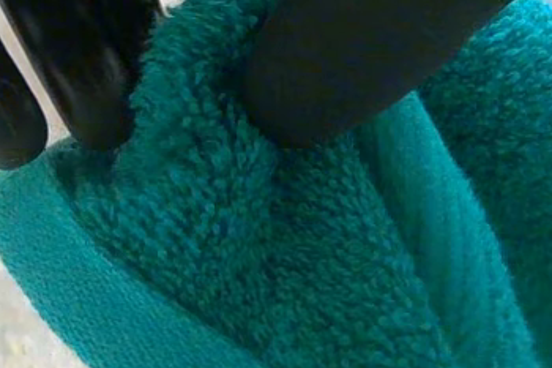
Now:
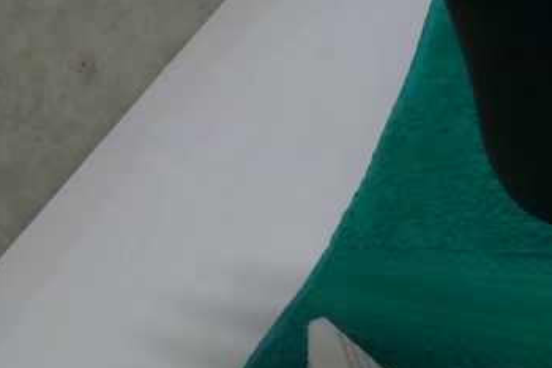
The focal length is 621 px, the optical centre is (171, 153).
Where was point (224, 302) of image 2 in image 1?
out of view
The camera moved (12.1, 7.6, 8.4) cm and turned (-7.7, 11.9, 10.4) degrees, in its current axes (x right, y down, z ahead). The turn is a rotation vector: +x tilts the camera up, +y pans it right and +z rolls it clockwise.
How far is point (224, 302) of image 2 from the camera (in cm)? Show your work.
Match in image 1: out of view, so can't triangulate
Estimated depth ≈ 31.0 cm
